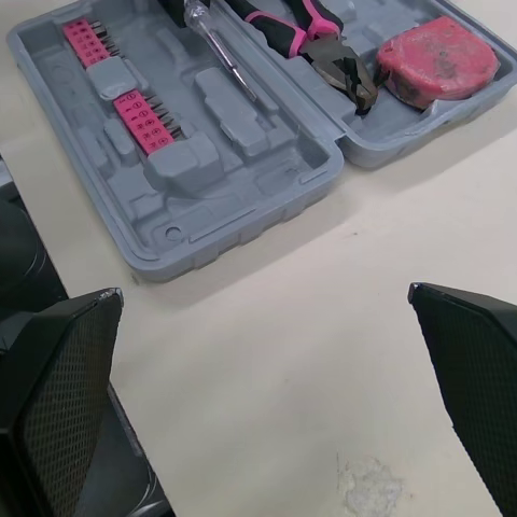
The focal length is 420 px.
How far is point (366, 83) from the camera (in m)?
0.236
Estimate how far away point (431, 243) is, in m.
0.210
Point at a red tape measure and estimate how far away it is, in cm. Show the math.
Pixel: (436, 59)
Endpoints: (387, 87), (484, 42)
Size in the image = √((484 − 387)² + (87 − 42)²) = 107 px
Actual size ≈ 5.9 cm
Depth = focal length × actual size / size in the image = 420 × 5.9 / 107 = 23.2 cm
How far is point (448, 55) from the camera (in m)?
0.235
